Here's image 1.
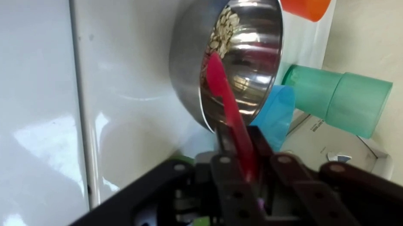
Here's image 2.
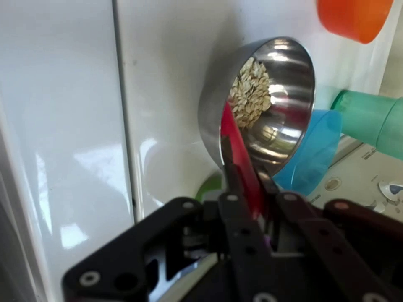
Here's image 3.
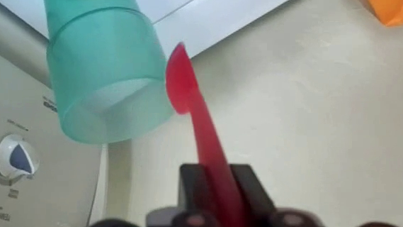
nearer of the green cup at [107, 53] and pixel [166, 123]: The green cup at [107, 53].
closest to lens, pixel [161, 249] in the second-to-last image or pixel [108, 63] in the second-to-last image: Pixel [161, 249] in the second-to-last image.
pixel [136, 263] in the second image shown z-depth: 3.5 in.
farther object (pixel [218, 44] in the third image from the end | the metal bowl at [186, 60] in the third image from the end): Pixel [218, 44] in the third image from the end.
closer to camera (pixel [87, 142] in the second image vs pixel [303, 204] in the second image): Pixel [303, 204] in the second image.
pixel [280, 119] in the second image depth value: 11.6 in.
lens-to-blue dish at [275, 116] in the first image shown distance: 17.6 in.
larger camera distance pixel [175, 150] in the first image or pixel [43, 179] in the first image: Pixel [175, 150] in the first image.
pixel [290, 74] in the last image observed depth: 24.5 in.
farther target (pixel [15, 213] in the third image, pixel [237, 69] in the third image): Pixel [237, 69] in the third image.
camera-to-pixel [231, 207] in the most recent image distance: 5.9 in.
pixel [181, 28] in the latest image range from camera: 21.6 in.
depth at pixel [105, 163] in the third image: 22.6 in.
